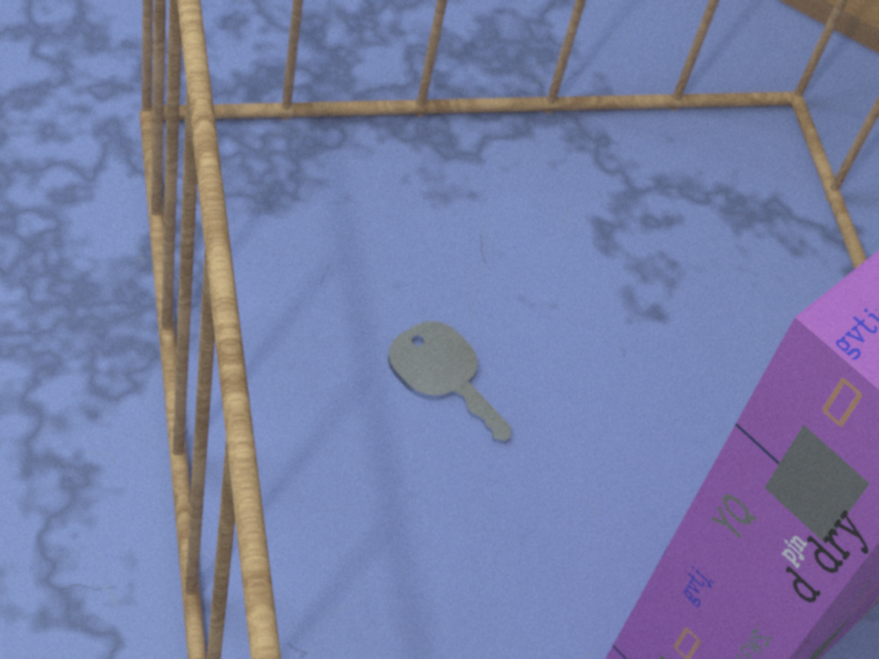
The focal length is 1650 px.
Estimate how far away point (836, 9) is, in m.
0.582
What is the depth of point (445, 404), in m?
0.521
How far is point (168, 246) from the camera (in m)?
0.481
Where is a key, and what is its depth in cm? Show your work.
Location: (443, 371)
Opposite edges: (404, 332), (510, 438)
Size in pixels = √((510 − 404)² + (438 − 332)²) = 150 px
Actual size ≈ 5.0 cm
Depth = focal length × actual size / size in pixels = 1650 × 5.0 / 150 = 55.0 cm
